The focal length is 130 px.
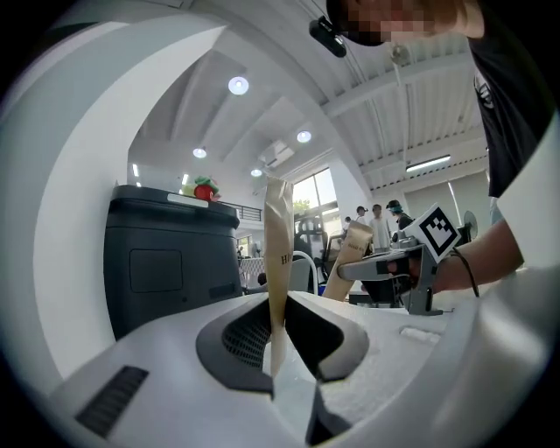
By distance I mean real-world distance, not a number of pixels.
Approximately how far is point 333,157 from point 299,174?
1762 mm

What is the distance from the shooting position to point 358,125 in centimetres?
173.5

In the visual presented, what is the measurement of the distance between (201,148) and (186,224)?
6230mm

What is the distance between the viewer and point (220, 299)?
1.371ft

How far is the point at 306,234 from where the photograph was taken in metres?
1.30

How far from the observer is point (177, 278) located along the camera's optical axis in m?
0.33

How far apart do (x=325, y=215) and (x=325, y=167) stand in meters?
2.22

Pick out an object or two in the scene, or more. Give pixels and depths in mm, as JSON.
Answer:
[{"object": "thin brown paper packet", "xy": [278, 248], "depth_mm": 78}]

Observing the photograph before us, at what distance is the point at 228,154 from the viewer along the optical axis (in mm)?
5367

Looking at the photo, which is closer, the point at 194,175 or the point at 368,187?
the point at 368,187

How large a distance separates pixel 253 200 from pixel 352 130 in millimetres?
6110

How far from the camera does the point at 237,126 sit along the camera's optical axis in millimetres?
4127

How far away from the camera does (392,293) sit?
0.15 metres

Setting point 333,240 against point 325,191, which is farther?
point 325,191

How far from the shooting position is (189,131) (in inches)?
153.69

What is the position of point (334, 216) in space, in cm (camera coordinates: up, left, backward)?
(29.7, -239.0, -545.2)

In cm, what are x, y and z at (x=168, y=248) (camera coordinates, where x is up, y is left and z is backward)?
(-7.5, 33.7, -32.9)

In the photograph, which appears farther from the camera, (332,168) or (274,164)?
(274,164)
